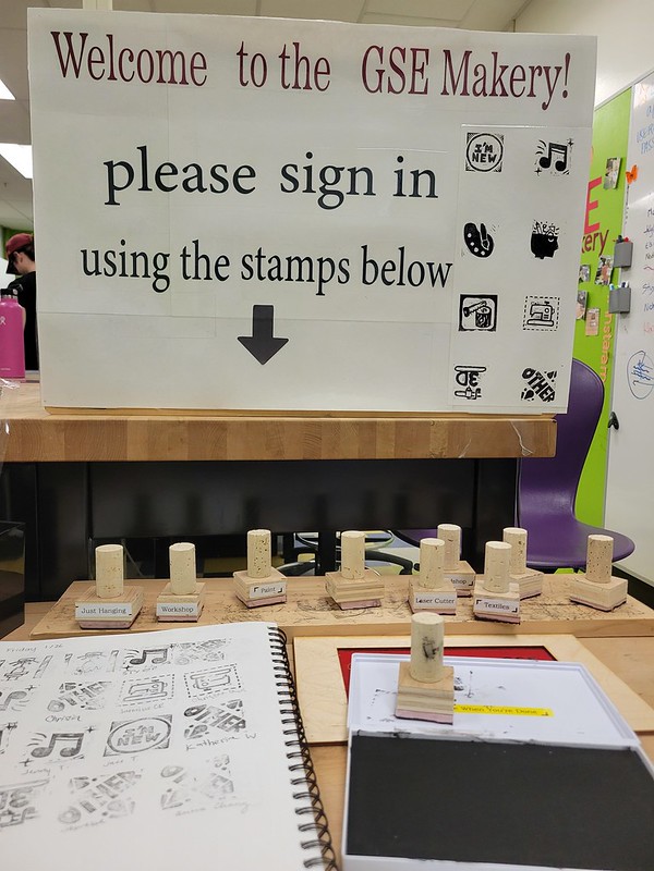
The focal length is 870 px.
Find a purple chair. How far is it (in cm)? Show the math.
Pixel: (562, 483)
Edge pixels: (552, 571), (580, 364)
Apparent size = sqrt((580 - 552)^2 + (571 - 364)^2) = 209 px
Real size: about 37.3 cm
Distance from the camera = focal length * real size / apparent size = 870 * 37.3 / 209 = 155.3 cm
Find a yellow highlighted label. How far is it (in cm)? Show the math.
Pixel: (503, 710)
Edge pixels: (455, 708), (553, 712)
Apparent size = sqrt((553 - 455)^2 + (712 - 708)^2) = 98 px
Real size: about 6.7 cm
Distance from the camera = focal length * real size / apparent size = 870 * 6.7 / 98 = 59.5 cm
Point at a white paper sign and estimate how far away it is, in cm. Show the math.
Pixel: (307, 213)
Edge pixels: (37, 200), (578, 227)
Apparent size = sqrt((578 - 37)^2 + (227 - 200)^2) = 542 px
Real size: about 46.7 cm
Distance from the camera = focal length * real size / apparent size = 870 * 46.7 / 542 = 75.0 cm
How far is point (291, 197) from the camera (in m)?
0.749
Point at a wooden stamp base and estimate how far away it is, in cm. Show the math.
Pixel: (108, 609)
Edge pixels: (75, 613), (142, 604)
Apparent size = sqrt((142 - 75)^2 + (613 - 604)^2) = 68 px
Real size: about 5.4 cm
Distance from the camera = focal length * real size / apparent size = 870 * 5.4 / 68 = 69.1 cm
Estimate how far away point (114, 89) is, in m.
0.723
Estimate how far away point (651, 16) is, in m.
1.770
